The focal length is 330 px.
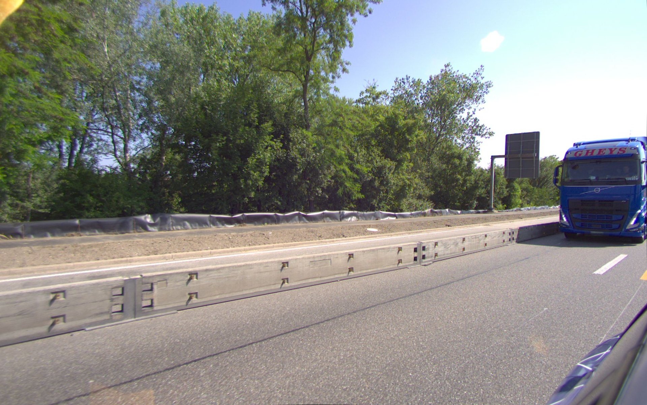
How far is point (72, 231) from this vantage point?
11486mm

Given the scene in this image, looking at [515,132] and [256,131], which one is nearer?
[256,131]

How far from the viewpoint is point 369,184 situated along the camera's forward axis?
22.2m

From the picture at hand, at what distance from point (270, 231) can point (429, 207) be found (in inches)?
817

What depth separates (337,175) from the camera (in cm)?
2064

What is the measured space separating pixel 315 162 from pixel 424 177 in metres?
20.1

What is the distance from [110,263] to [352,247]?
21.4 ft

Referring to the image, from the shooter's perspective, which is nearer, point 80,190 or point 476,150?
point 80,190

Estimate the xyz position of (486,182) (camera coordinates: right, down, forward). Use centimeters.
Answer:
(1874, -170, 3752)

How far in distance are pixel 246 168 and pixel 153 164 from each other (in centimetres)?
608

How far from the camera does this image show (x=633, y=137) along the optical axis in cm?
1244

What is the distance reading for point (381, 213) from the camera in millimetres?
22681

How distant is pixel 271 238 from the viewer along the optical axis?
11111 millimetres

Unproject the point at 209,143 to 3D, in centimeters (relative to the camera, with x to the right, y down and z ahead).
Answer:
(-496, -240, 1518)

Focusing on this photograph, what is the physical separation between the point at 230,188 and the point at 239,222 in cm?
163

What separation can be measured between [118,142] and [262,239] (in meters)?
12.8

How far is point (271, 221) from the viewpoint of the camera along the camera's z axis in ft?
54.0

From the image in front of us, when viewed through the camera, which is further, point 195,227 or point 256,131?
point 256,131

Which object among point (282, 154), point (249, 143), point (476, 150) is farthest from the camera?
point (476, 150)

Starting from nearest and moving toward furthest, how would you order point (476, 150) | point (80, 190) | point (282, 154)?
point (80, 190), point (282, 154), point (476, 150)

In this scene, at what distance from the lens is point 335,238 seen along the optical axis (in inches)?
483

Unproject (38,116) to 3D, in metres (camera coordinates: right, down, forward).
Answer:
(-9.50, -2.68, 11.33)

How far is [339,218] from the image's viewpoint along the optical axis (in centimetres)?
1935
